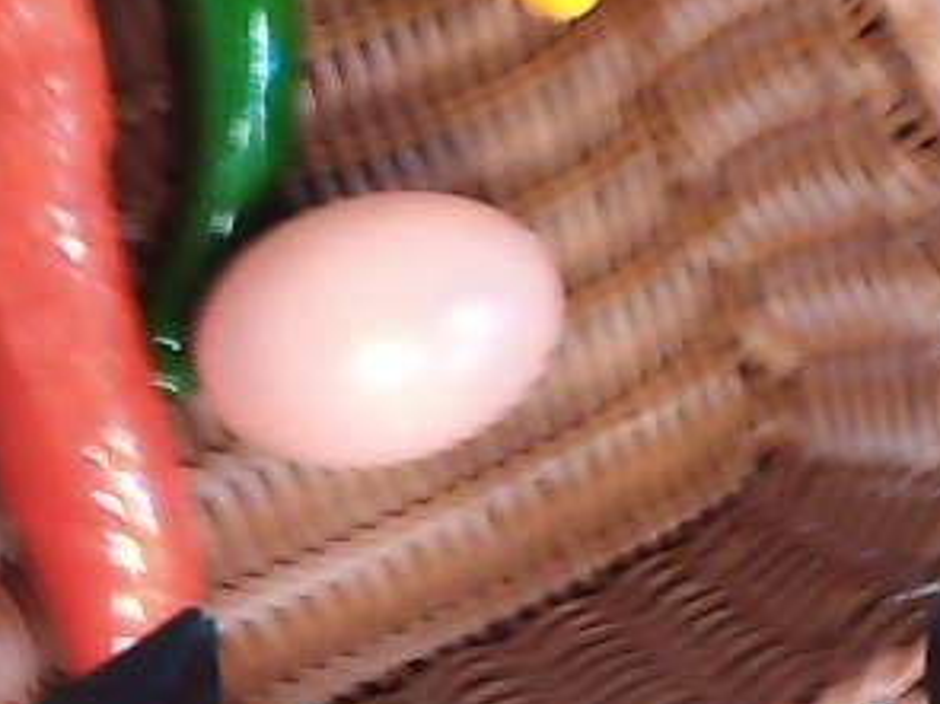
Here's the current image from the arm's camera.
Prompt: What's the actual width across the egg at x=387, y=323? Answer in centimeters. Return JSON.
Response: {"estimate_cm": 5.9}

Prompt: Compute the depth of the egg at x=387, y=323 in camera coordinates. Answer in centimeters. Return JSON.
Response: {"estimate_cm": 22.3}

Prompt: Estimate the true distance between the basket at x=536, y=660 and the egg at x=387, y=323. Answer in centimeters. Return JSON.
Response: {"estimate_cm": 7.1}

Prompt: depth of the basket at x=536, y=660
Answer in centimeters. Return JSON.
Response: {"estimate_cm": 25.3}

